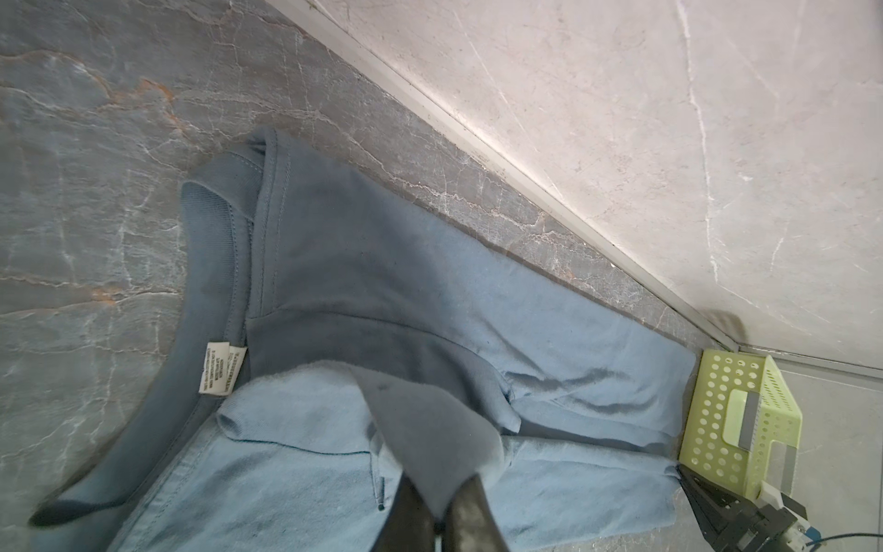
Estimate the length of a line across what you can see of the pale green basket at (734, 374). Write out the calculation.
Physical span ≈ 19.3 cm
Edge pixels: (731, 490), (760, 356)
Span in pixels = √((760 - 731)² + (490 - 356)²) = 137 px
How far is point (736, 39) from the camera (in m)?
0.160
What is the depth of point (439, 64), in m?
0.231
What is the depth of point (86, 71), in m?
0.147
